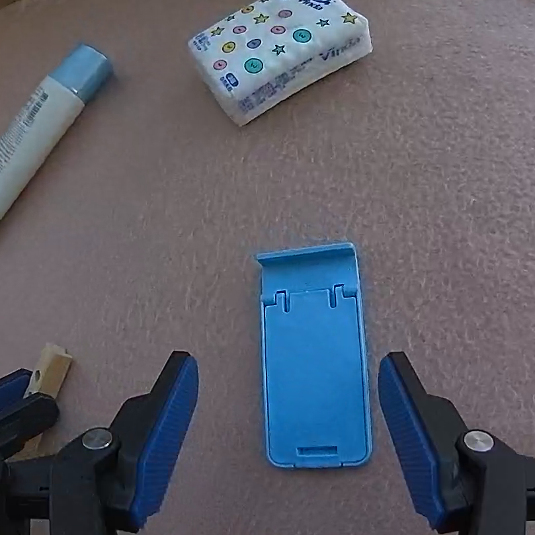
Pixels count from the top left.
<question>A snug case is made for the blue cap at 82,72 and another for the patterned tissue pack. Which case should the gripper reach for to store the blue cap at 82,72, the bigger box or the smaller box?
A. the bigger box
B. the smaller box</question>
<answer>B. the smaller box</answer>
<question>Would a sticker reading 'bigger of the pair' be misplaced if it went on the patterned tissue pack rather than the blue cap at 82,72?
A. yes
B. no</question>
<answer>B. no</answer>
<question>If an outpainting tool extended the scene outward past the blue cap at 82,72, away from the patterned tissue pack, which border would grow, left or right?
A. right
B. left</question>
<answer>B. left</answer>
<question>If I poke the right side of the blue cap at 82,72, as seen in the image, does it move closer to the patterned tissue pack?
A. yes
B. no</question>
<answer>B. no</answer>
